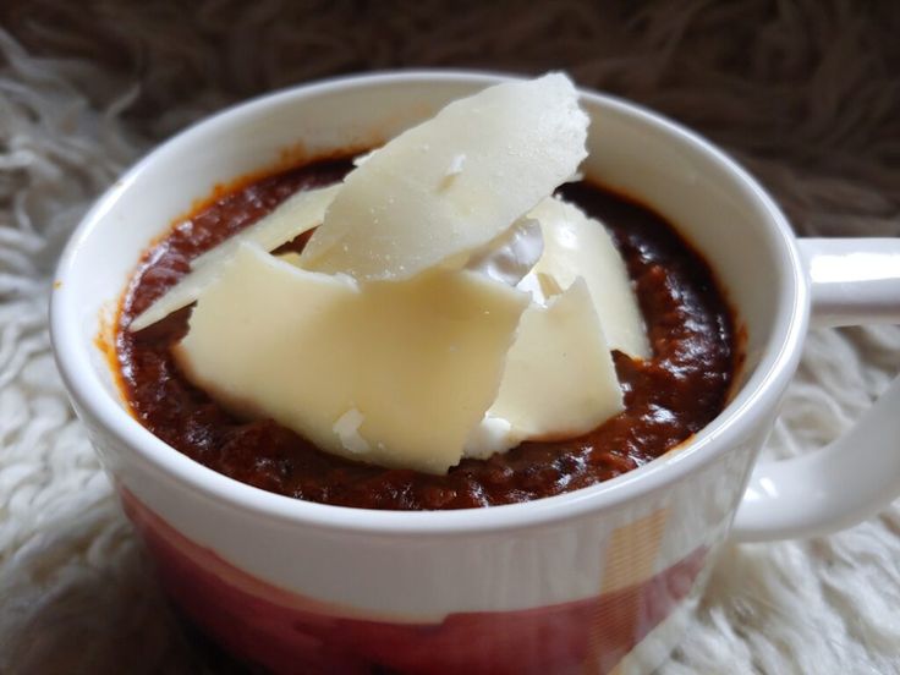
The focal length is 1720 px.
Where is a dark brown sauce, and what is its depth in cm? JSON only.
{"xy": [473, 482], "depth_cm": 23.7}
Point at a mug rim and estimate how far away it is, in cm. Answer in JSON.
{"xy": [435, 521], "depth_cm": 21.7}
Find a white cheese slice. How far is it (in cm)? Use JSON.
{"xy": [354, 356], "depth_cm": 23.6}
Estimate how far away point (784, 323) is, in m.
0.25
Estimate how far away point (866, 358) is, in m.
0.34
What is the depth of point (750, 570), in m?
0.29
